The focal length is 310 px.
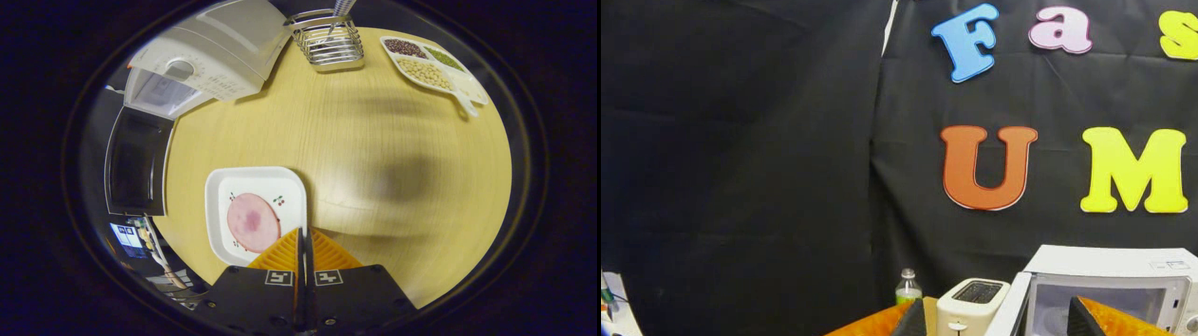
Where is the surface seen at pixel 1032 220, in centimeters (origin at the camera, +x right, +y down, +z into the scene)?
(38.4, 18.0, 81.7)

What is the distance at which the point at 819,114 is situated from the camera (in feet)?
3.196

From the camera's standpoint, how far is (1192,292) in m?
0.289

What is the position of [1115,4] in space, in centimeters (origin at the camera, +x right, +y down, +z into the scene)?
(70.2, -69.8, 73.6)

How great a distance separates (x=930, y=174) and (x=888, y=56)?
583 mm

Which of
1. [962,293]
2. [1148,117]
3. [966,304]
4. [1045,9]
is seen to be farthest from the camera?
[1045,9]

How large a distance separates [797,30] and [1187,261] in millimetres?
1334

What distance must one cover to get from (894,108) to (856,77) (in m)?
0.198

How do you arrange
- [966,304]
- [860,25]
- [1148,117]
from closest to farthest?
[966,304] < [1148,117] < [860,25]

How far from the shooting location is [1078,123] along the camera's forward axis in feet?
2.599

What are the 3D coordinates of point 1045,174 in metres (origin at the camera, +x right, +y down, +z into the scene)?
(0.426, 0.021, 0.821)

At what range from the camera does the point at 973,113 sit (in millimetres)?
971

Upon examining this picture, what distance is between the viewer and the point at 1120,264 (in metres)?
0.473

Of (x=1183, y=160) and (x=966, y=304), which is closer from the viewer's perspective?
(x=966, y=304)

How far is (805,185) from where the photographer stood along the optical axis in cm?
93.7

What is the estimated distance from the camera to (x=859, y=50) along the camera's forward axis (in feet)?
3.501

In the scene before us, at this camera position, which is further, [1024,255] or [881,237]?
[881,237]

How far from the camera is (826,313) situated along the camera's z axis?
92.1 centimetres

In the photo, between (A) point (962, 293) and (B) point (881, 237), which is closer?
(A) point (962, 293)

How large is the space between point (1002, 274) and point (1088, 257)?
33.3 cm

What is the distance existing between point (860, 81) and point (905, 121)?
0.236 m

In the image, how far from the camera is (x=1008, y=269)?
2.722 feet

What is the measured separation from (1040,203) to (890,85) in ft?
2.397
